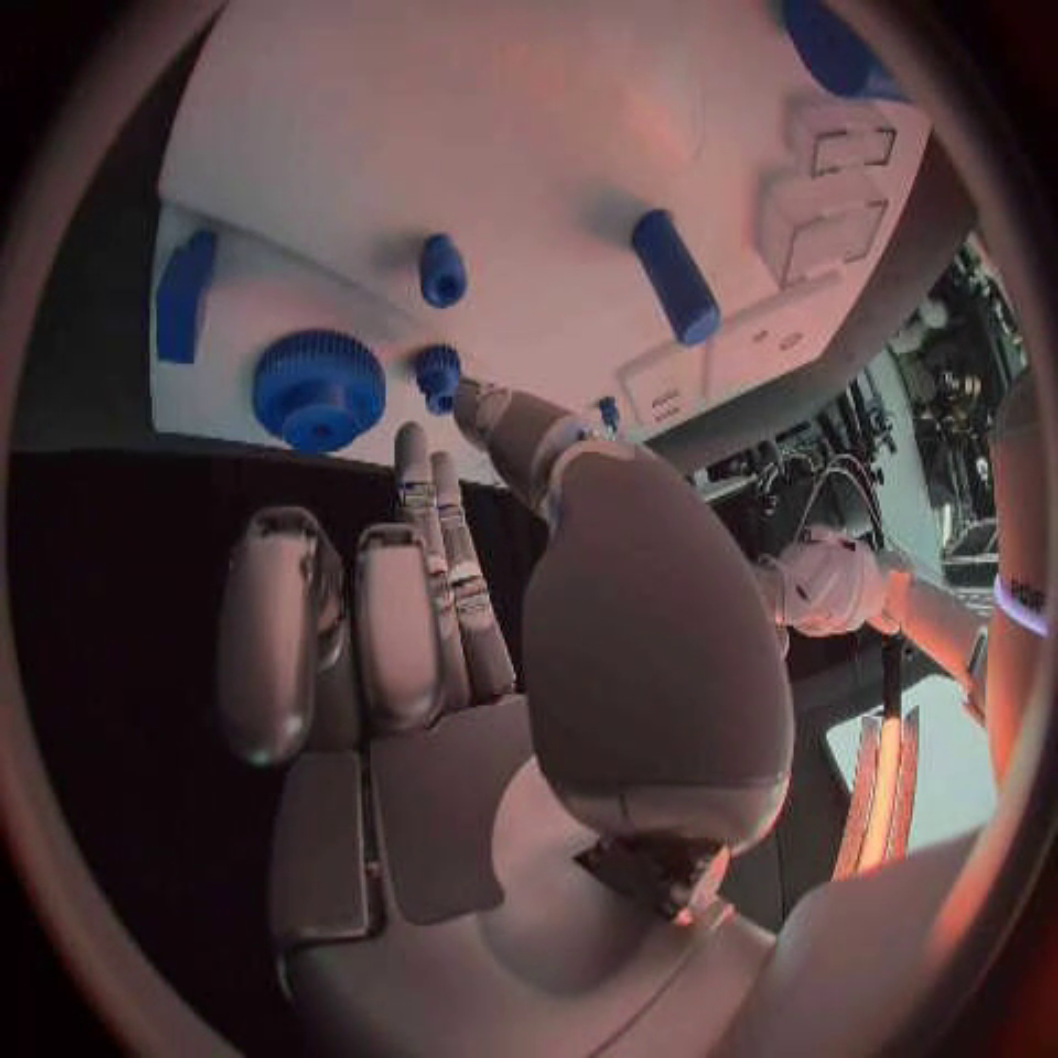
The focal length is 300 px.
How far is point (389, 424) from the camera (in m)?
0.159
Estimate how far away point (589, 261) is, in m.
0.090
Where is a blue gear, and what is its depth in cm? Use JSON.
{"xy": [318, 391], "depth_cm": 9.6}
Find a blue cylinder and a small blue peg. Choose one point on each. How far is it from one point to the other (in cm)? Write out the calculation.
Blue cylinder: pixel (675, 274), depth ≈ 7.2 cm
Small blue peg: pixel (439, 276), depth ≈ 6.7 cm
Offset in the image plane ≈ 7.0 cm
Depth offset = 7.2 - 6.7 = 0.5 cm
Total distance = sqrt(offset in the image plane^2 + depth offset^2) = sqrt(7.0^2 + 0.5^2) = 7.0 cm
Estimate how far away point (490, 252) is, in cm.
7.9
